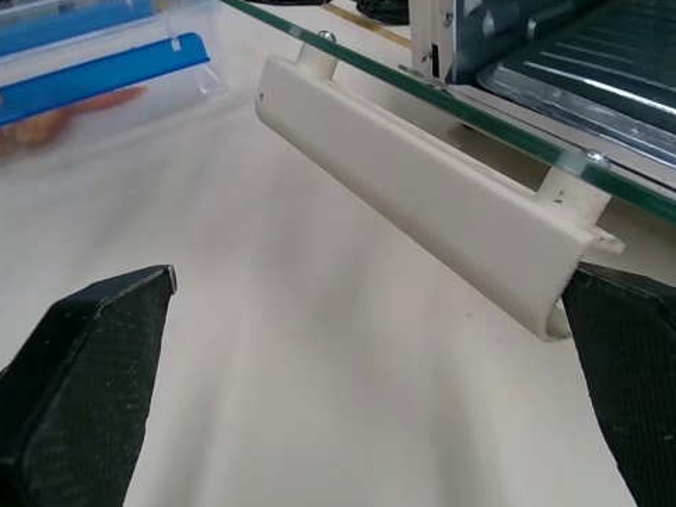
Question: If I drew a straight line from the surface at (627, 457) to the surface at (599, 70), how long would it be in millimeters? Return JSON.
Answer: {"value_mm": 250}

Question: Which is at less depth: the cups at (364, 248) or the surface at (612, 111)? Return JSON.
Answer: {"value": null}

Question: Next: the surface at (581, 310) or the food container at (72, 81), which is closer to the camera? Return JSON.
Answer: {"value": "surface at (581, 310)"}

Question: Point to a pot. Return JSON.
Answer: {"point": null}

